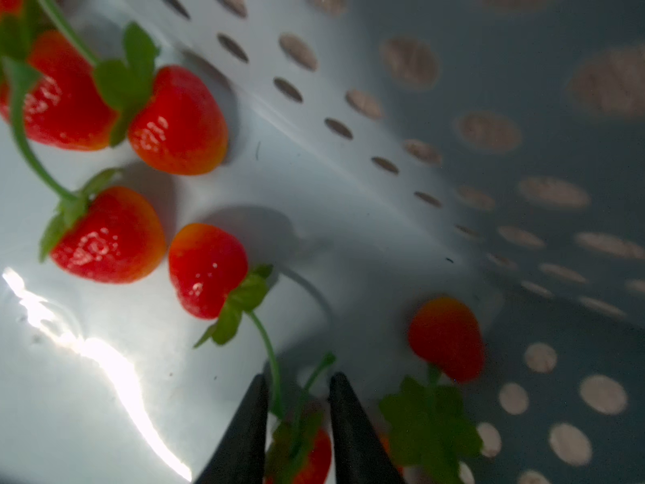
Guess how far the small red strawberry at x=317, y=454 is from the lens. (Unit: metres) 0.095 metres
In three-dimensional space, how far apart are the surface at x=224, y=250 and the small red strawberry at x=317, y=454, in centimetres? 7.4 centimetres
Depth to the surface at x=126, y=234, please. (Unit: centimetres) 6.6 centimetres
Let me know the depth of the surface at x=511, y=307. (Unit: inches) 4.0 inches
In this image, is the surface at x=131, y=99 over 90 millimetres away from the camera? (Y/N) N
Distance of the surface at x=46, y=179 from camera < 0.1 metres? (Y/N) Y
